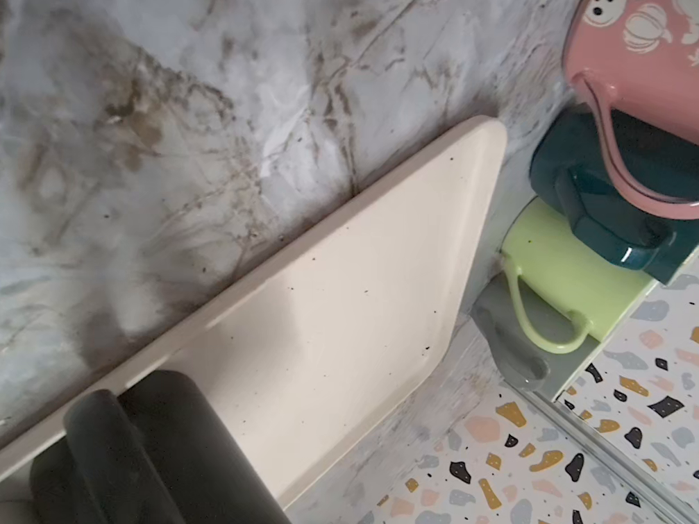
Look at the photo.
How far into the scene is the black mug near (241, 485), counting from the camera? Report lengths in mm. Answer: 167
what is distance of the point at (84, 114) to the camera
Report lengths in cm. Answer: 11.8
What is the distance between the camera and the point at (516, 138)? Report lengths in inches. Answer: 12.9
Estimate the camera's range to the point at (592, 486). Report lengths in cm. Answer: 86.6
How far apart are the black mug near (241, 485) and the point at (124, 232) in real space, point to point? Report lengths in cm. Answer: 9.6
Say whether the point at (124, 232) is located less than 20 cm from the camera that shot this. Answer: yes
